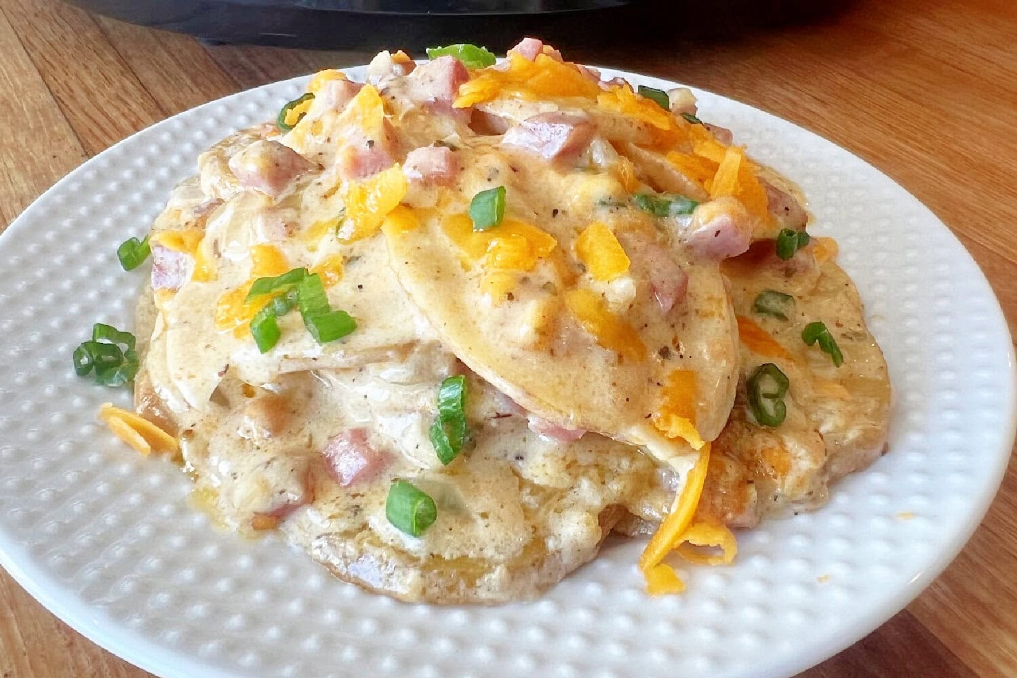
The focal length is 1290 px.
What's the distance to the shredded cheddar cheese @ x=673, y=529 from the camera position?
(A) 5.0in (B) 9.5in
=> (B) 9.5in
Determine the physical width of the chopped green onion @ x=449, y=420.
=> 0.2in
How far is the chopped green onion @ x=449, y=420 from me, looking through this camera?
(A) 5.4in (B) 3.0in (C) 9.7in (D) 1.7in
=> (C) 9.7in
